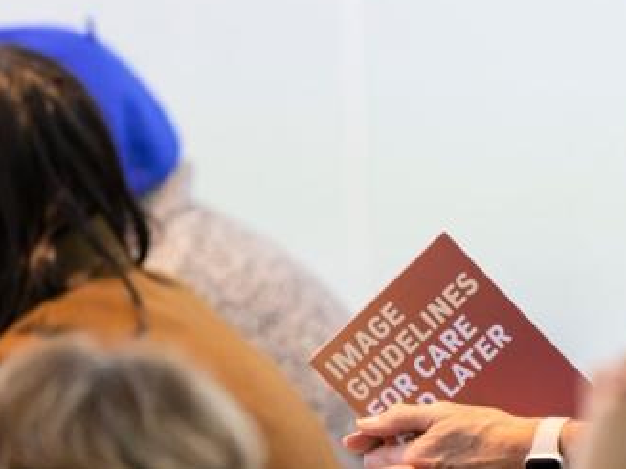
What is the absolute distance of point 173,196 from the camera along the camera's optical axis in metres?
7.63

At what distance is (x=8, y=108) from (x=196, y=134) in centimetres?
398

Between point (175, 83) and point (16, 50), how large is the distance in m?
3.77

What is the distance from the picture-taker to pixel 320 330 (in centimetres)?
731

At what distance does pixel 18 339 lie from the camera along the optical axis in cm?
575

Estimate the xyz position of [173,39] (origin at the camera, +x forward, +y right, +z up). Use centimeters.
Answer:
(1012, -29, 41)

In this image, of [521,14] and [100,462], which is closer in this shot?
[100,462]

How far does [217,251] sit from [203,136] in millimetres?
2630

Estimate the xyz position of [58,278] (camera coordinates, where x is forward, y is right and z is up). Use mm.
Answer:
(6053, -321, -56)

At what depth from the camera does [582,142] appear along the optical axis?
32.8 ft

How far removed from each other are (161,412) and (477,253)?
6.00 meters

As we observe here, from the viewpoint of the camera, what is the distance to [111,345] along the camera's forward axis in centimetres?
417

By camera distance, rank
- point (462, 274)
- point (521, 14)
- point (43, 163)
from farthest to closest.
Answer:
point (521, 14) → point (43, 163) → point (462, 274)

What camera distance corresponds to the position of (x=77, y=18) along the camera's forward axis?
33.0ft

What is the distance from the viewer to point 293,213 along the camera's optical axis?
1012 centimetres

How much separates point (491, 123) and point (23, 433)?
6058mm

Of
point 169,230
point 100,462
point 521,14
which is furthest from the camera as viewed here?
point 521,14

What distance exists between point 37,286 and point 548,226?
3.99 meters

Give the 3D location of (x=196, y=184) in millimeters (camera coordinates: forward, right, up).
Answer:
(10099, -245, 105)

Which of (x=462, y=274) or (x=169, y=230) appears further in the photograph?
(x=169, y=230)

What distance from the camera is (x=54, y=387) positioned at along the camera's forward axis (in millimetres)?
3959

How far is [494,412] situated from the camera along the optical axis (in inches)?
200

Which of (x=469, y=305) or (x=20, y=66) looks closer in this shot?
(x=469, y=305)
